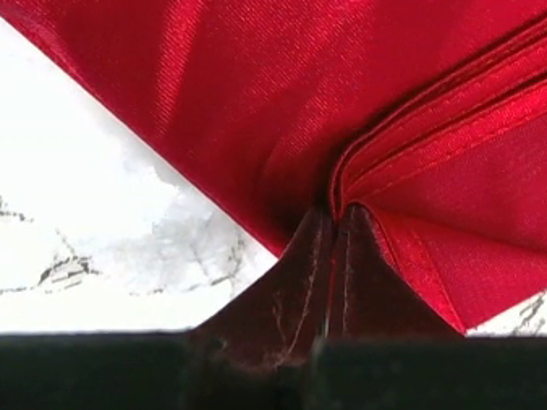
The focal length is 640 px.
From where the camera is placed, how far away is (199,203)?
15.2 cm

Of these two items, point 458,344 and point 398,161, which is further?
point 398,161

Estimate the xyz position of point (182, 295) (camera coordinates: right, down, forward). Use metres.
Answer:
(-0.022, 0.022, 0.167)

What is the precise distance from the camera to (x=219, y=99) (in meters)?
0.136

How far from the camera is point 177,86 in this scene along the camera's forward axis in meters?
0.133

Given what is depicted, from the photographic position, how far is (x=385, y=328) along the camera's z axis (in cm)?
8.0

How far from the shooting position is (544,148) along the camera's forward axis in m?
0.147

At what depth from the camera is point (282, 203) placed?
0.152 metres

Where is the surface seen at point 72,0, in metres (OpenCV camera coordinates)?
(-0.038, -0.038, 0.122)

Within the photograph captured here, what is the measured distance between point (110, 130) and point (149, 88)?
14mm

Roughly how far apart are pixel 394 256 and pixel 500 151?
0.036m

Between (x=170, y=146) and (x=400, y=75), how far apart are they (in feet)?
0.173

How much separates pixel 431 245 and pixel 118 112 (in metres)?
0.080

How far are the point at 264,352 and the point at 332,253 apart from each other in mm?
43

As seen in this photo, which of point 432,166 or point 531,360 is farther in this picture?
point 432,166

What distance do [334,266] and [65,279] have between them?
0.079m

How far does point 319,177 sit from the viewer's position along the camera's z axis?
0.490 feet

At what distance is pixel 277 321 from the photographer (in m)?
0.084

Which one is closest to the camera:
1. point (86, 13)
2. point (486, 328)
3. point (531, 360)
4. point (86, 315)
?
point (531, 360)

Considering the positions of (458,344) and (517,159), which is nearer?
(458,344)

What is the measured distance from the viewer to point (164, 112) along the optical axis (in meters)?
0.136

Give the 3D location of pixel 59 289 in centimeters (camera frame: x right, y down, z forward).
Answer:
(-5.0, 1.9, 16.1)

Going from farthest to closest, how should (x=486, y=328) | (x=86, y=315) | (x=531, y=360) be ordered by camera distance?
1. (x=486, y=328)
2. (x=86, y=315)
3. (x=531, y=360)
